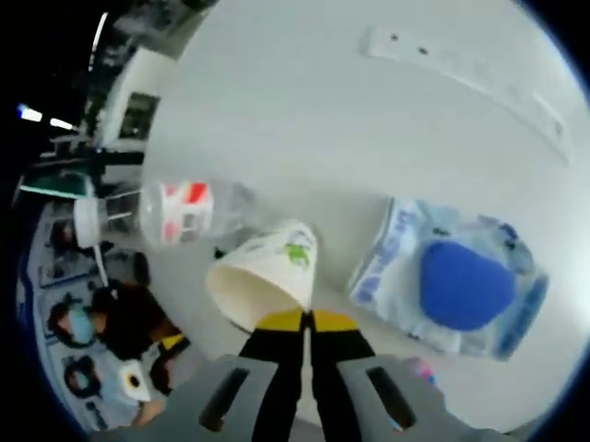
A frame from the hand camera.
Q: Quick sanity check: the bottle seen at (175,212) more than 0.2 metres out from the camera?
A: no
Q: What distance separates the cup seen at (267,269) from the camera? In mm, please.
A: about 101 millimetres
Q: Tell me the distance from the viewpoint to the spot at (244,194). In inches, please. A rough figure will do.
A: about 8 inches
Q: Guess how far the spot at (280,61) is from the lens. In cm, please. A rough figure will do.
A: about 17 centimetres
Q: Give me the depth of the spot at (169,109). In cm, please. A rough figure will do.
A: about 27 centimetres
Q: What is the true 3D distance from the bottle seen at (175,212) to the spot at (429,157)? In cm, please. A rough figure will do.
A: about 20 centimetres
